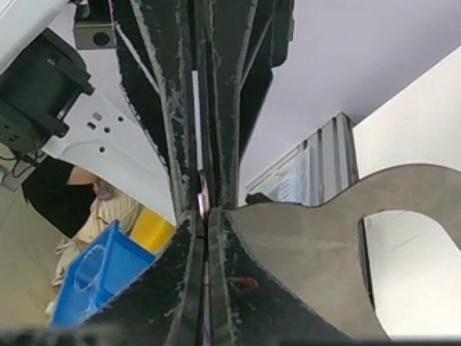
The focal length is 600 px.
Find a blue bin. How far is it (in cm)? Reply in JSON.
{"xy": [107, 266], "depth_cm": 96.5}
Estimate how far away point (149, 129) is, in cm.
19.3
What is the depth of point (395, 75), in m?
0.824
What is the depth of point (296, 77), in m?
0.851
